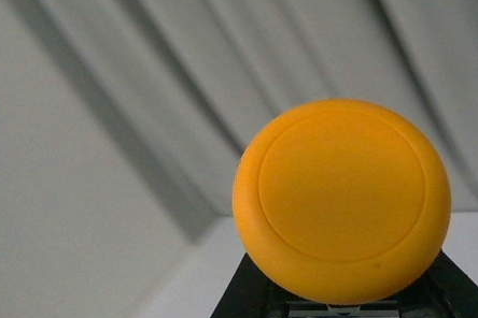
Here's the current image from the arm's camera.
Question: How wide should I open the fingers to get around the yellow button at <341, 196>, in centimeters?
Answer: Best guess: 3.5 cm.

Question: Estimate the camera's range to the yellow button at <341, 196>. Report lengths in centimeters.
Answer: The yellow button at <341, 196> sits about 6.9 cm away.

